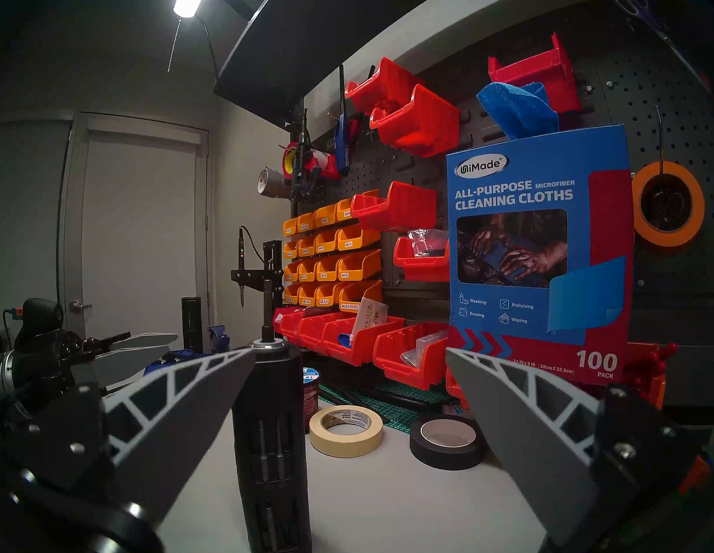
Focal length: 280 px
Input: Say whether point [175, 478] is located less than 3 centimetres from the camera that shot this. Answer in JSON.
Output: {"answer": false}
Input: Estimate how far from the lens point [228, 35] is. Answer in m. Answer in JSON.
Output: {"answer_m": 1.717}
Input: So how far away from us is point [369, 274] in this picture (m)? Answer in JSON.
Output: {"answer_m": 0.665}
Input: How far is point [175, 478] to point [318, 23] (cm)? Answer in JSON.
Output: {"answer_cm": 89.5}
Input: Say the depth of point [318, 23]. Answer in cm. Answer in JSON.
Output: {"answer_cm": 61.8}
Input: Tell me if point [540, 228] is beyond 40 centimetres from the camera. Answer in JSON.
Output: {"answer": false}
